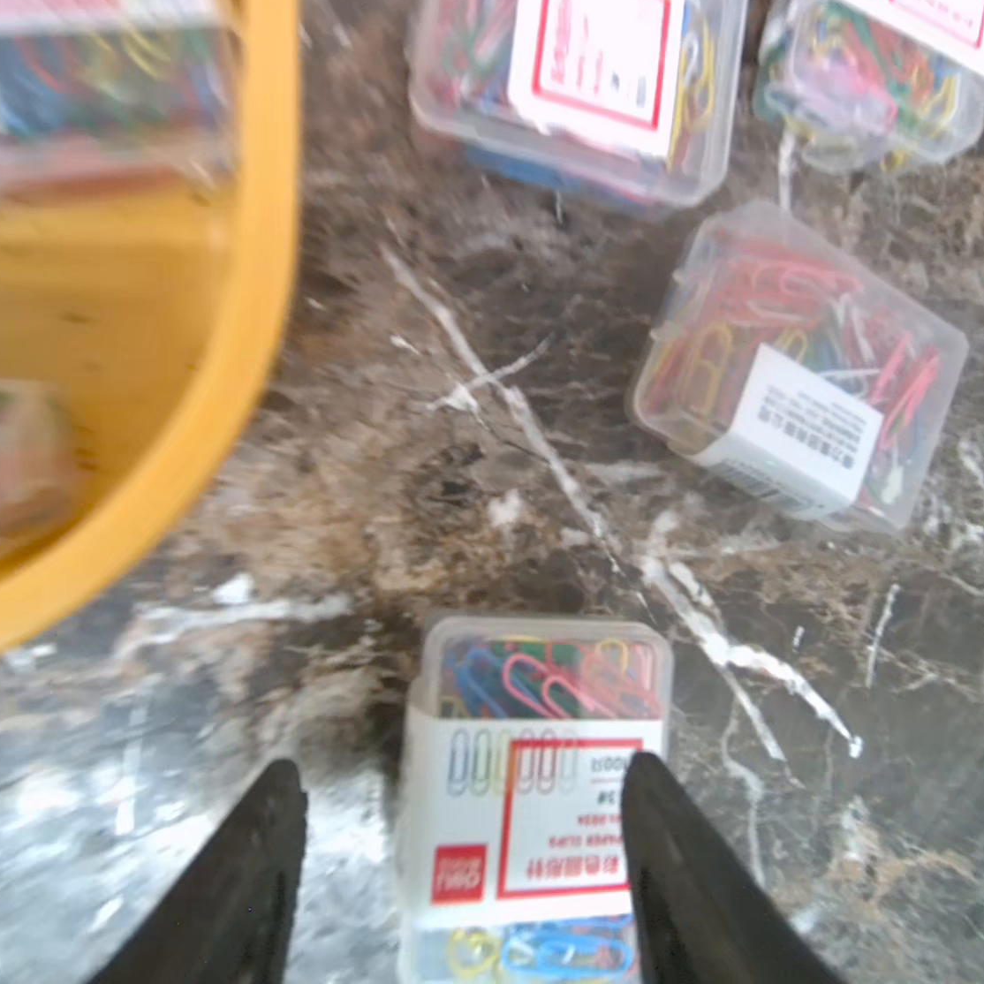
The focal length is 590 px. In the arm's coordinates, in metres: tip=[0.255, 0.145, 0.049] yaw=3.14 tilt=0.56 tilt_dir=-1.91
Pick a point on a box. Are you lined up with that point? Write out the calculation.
Box: at (535, 751)
Spot straight below the gripper: (449, 743)
Gap right in the image ≈ 0.017 m
Gap up in the image ≈ -0.003 m
Image right, in the arm's axes = (cos(yaw), sin(yaw)) = (cos(3.14), sin(3.14)) = (-1.000, 0.002)
Image up, in the arm's axes = (-sin(yaw), cos(yaw)) = (-0.002, -1.000)
Move = gap right * image right + gap up * image up = 0.017 * (-1.000, 0.002) + (-0.003) * (-0.002, -1.000) = (-0.017, 0.003) m
Goal = tip + move = (0.255, 0.145) + (-0.017, 0.003) = (0.238, 0.148) m
Length of the move = sqrt((-0.017)^2 + 0.003^2) = 0.017 m
Lined up (within 0.02 m)? 0.017 < 0.02, so yes
